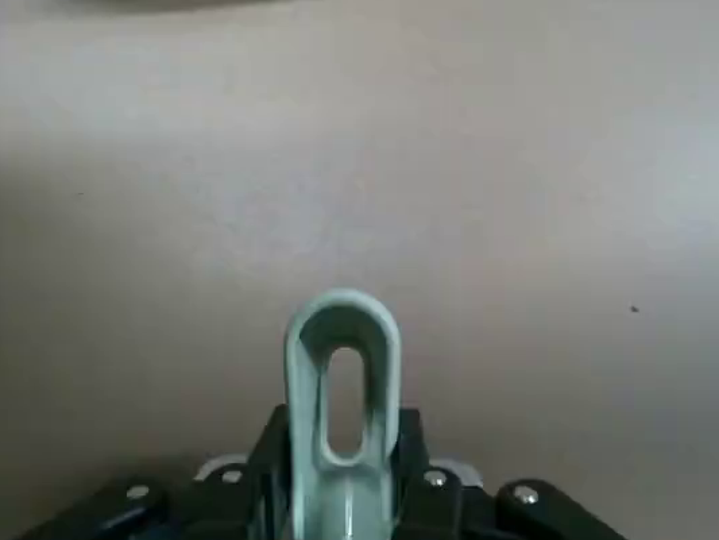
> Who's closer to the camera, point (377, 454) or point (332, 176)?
Point (377, 454), it seems.
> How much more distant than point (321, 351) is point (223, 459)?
Point (223, 459) is farther by 3.2 inches.
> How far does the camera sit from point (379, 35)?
Around 11.2 inches.
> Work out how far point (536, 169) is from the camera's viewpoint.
Close to 10.4 inches.
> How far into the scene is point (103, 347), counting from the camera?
Depth: 9.7 inches.
